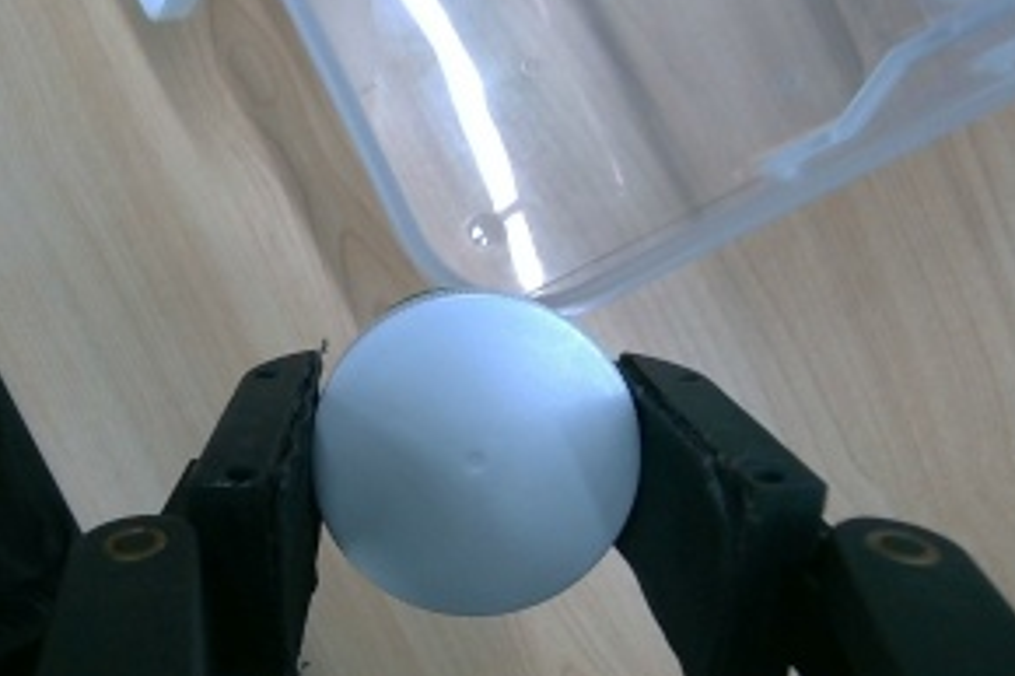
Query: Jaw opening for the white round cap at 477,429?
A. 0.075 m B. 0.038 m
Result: B. 0.038 m
